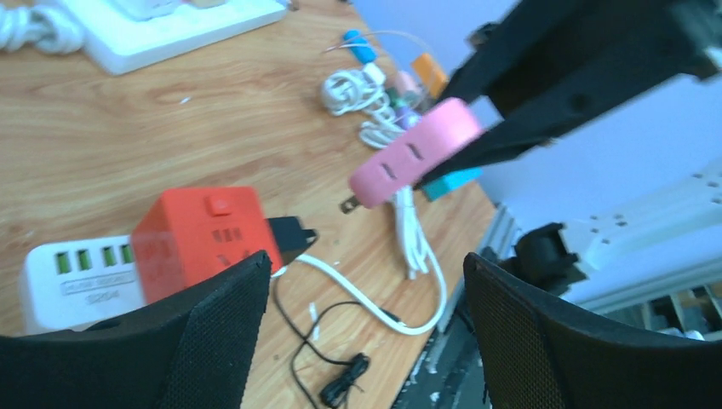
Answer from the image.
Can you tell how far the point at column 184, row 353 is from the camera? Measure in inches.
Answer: 3 in
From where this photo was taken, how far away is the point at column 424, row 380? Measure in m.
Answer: 0.40 m
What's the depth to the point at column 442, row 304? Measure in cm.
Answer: 47 cm
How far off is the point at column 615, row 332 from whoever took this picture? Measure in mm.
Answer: 68 mm
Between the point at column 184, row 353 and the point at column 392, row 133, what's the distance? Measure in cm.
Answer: 50 cm
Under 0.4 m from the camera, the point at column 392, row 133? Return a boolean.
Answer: false
